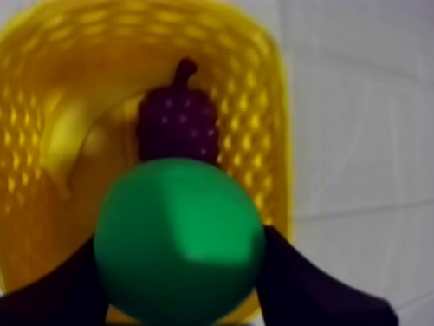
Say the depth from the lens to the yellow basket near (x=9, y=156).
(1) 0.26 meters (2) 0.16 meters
2
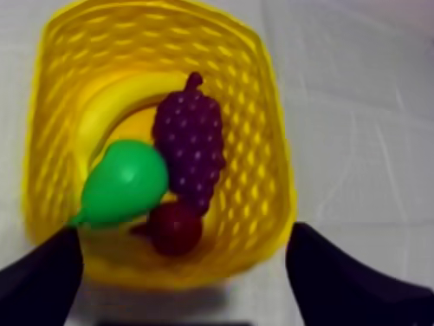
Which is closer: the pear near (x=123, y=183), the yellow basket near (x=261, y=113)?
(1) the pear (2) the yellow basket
1
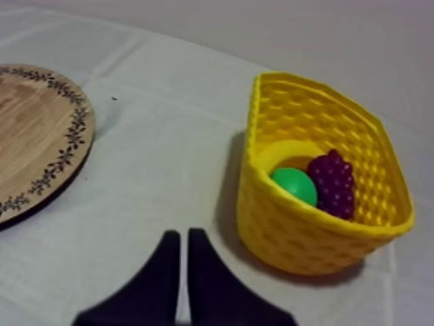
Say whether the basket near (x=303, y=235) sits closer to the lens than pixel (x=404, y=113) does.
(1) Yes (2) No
1
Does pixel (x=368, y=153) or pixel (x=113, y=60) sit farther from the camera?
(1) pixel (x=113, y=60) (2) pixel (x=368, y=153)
1
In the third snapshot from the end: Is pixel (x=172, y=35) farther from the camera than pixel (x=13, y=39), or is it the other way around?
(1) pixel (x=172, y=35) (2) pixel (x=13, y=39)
1
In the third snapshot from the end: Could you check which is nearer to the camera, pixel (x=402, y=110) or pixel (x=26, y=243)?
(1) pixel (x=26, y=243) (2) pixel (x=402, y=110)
1
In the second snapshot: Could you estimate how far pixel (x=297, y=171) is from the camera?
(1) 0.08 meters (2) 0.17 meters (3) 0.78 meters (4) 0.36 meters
4
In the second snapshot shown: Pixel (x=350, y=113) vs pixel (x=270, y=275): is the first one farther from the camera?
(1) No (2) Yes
2
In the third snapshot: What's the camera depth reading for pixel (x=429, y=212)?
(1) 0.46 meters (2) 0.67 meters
1
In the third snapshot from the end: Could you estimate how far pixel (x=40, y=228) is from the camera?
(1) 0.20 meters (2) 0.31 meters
1
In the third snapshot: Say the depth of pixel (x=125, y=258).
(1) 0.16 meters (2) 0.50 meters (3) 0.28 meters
3
